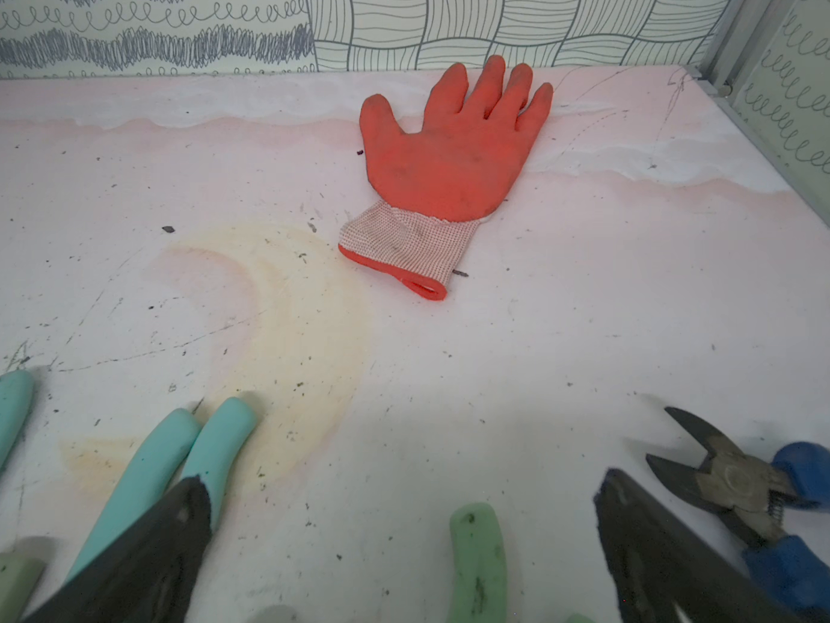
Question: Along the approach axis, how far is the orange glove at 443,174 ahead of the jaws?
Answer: about 7.1 inches

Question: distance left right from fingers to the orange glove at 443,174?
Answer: right: 1.1 inches

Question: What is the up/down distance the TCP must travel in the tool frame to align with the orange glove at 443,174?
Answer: up: 1.0 inches

